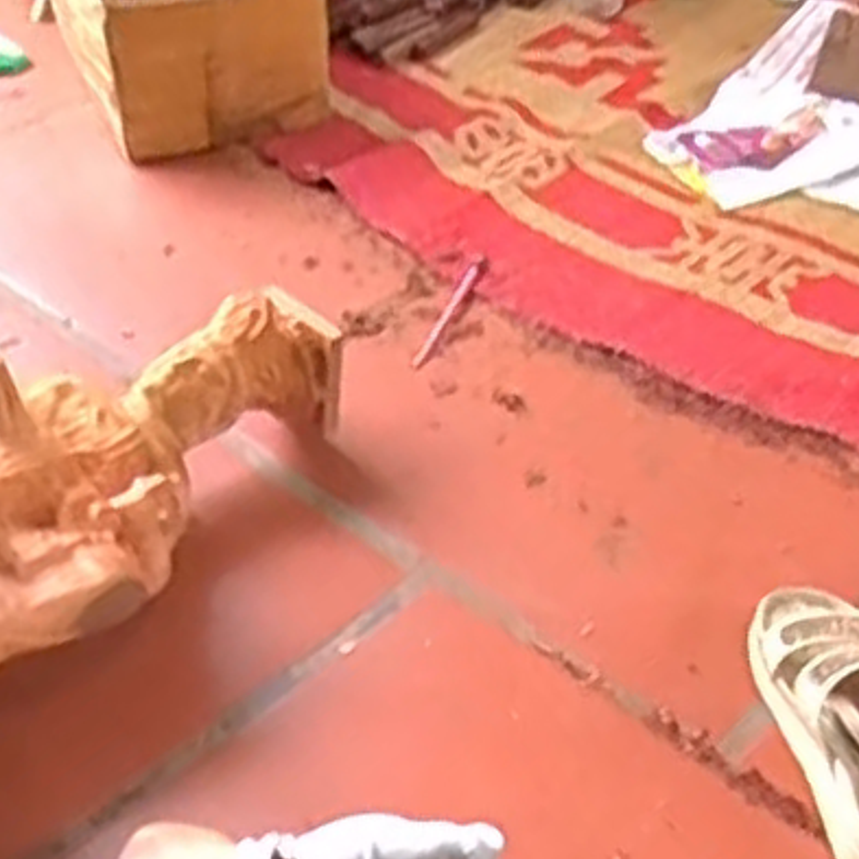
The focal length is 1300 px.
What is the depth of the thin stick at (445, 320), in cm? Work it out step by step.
Opposite edges: (483, 257), (418, 368)
Real span ≈ 11.3 cm
Span in the image = √((483 − 418)² + (368 − 257)²) = 129 px
Distance from the camera = focal length × real span / span in the image = 1300 × 11.3 / 129 = 113.9 cm
